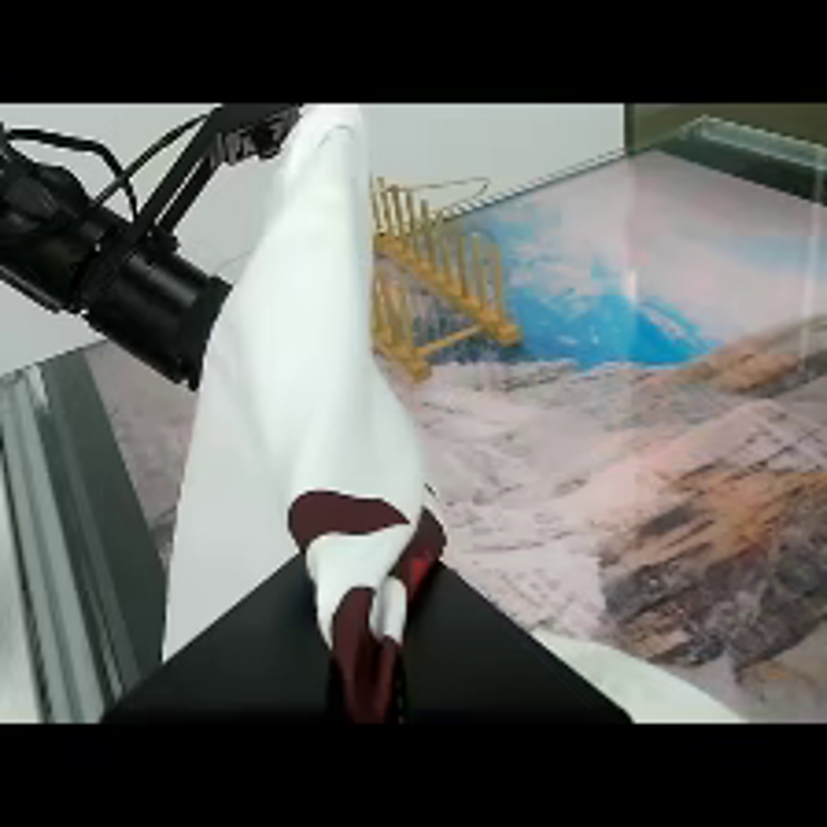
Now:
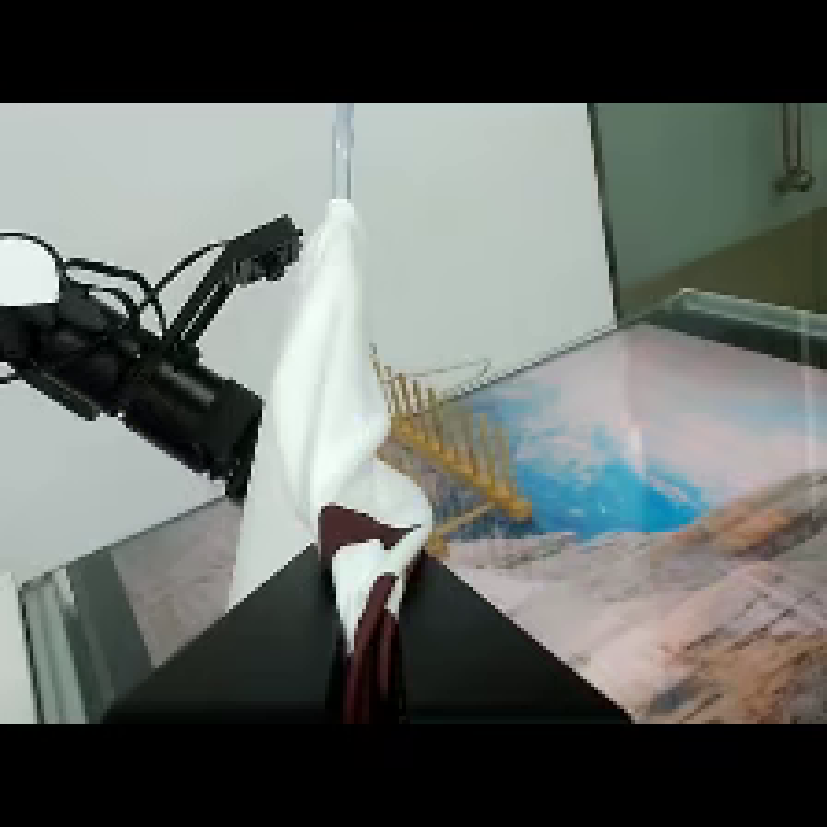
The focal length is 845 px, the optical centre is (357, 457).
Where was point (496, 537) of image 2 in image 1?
[489, 360]
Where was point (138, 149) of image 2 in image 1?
out of view
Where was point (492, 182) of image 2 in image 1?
out of view
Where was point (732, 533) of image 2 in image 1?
[737, 371]
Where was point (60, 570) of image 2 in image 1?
[33, 368]
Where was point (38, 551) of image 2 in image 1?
[15, 348]
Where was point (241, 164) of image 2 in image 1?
out of view
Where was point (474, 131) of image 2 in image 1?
out of view
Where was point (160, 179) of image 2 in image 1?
out of view
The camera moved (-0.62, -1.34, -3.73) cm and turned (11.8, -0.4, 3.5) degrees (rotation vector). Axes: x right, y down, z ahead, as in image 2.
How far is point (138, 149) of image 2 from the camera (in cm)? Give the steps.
In image 1: out of view, so can't triangulate
Estimated depth ~ 93.5 cm
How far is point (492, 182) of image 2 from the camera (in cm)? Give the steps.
In image 1: out of view, so can't triangulate
Estimated depth ~ 116.1 cm
